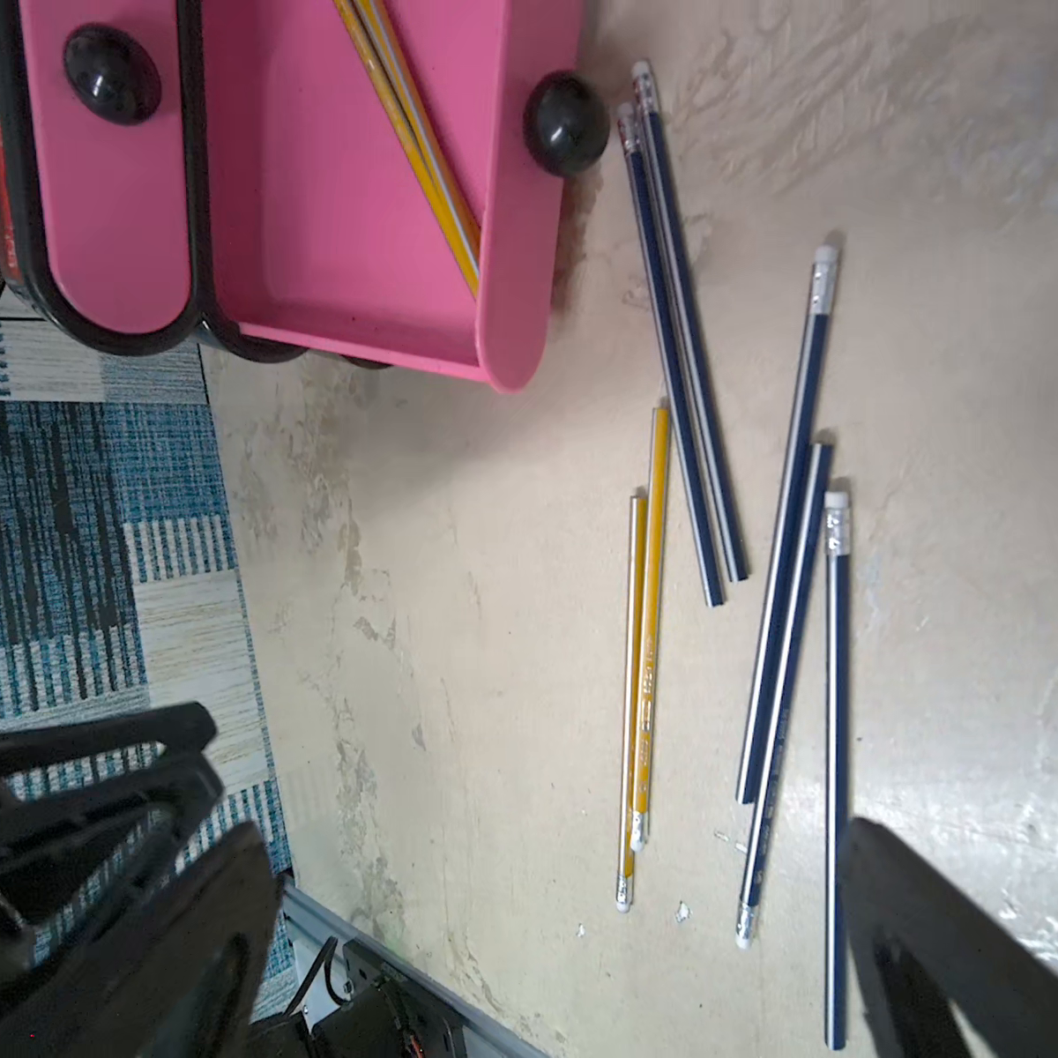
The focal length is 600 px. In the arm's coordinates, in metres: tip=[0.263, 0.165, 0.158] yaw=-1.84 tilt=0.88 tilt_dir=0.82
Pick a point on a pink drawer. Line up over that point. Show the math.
Pink drawer: at (341, 273)
Spot straight below the gripper: (889, 659)
Gap right in the picture ≈ -0.238 m
Gap up in the picture ≈ 0.147 m
Picture right, in the arm's axes = (cos(yaw), sin(yaw)) = (cos(-1.84), sin(-1.84)) = (-0.266, -0.964)
Picture up, in the arm's axes = (-sin(yaw), cos(yaw)) = (0.964, -0.266)
Move = gap right × picture right + gap up × picture up = -0.238 × (-0.266, -0.964) + 0.147 × (0.964, -0.266) = (0.205, 0.190) m
Target = tip + move = (0.263, 0.165) + (0.205, 0.190) = (0.468, 0.355) m
Distance to move = √(0.205² + 0.190²) = 0.280 m
Already lined up (within 0.02 m)? 0.280 ≥ 0.02, so no
